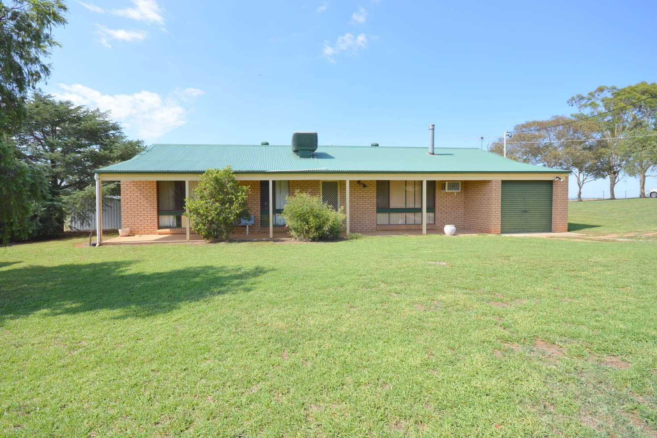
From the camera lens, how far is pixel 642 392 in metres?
2.49

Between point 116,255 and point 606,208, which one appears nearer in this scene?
point 116,255

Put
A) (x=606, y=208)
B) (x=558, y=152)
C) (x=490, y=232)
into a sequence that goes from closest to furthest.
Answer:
(x=490, y=232) → (x=606, y=208) → (x=558, y=152)

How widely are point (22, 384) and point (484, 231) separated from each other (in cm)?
1503

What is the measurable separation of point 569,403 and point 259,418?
2.16m

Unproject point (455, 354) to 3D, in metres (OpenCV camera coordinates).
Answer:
(1.17, 1.25, 3.13)

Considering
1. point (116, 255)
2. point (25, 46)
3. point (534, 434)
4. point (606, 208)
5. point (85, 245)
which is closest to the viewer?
point (534, 434)

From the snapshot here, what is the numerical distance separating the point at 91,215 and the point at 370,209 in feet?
41.9

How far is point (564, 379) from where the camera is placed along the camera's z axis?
2688mm

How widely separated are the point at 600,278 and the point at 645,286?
1.96ft

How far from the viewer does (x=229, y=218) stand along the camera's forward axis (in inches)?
457

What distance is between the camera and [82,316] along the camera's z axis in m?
4.29

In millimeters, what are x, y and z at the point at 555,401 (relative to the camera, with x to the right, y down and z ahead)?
(1616, 1301, 2426)

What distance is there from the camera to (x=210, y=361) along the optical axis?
3053 mm

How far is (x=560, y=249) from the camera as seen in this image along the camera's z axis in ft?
29.8

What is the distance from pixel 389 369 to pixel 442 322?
1.32m

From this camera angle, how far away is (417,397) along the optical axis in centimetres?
249

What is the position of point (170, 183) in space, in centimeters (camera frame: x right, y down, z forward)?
(-673, -149, 1445)

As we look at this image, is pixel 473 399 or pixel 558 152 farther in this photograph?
pixel 558 152

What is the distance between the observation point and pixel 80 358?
3.14 meters

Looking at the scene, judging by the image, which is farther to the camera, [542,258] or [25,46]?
[542,258]

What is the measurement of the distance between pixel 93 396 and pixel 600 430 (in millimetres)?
3479

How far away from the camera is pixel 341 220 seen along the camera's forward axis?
40.6 ft
